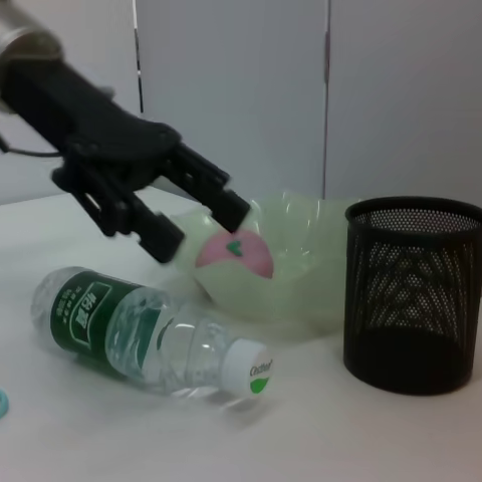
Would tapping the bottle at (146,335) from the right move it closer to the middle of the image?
no
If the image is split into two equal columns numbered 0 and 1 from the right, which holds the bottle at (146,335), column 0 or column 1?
column 1
